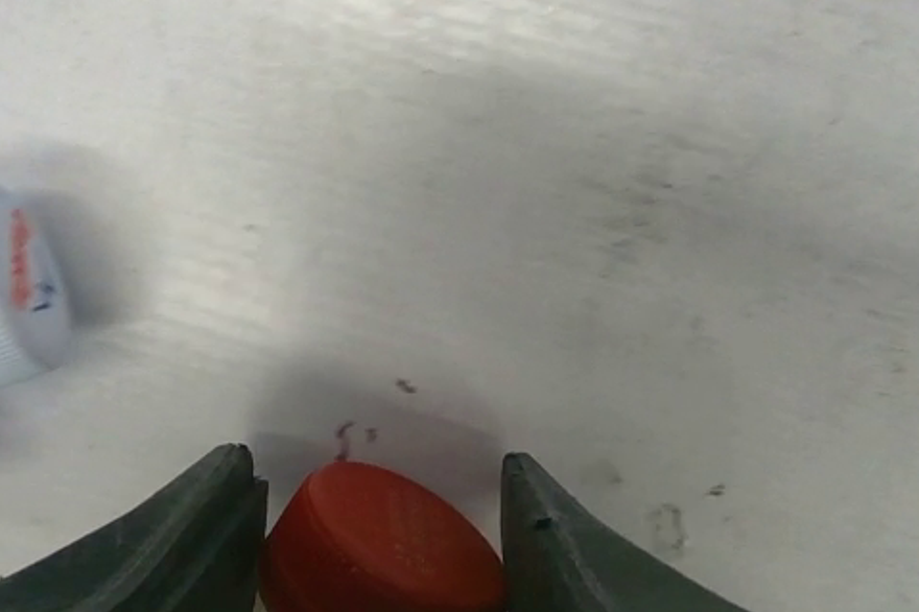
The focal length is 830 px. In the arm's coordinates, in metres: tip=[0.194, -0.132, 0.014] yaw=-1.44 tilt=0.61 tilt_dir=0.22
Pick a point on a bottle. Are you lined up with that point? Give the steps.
Bottle: pixel (378, 611)
Where the gripper would land if lowered straight down: (377, 466)
Error right in the image ~ 0.004 m
Error up in the image ~ -0.011 m
Image right, in the arm's axes = (cos(yaw), sin(yaw)) = (cos(-1.44), sin(-1.44)) = (0.130, -0.991)
Image up, in the arm's axes = (-sin(yaw), cos(yaw)) = (0.991, 0.130)
Move = error right * image right + error up * image up = 0.004 * (0.130, -0.991) + (-0.011) * (0.991, 0.130) = (-0.010, -0.005) m
New position = tip + move = (0.194, -0.132) + (-0.010, -0.005) = (0.184, -0.137) m
Length of the move = sqrt((-0.010)**2 + (-0.005)**2) = 0.011 m
Lined up (within 0.02 m)? 0.011 < 0.02, so yes
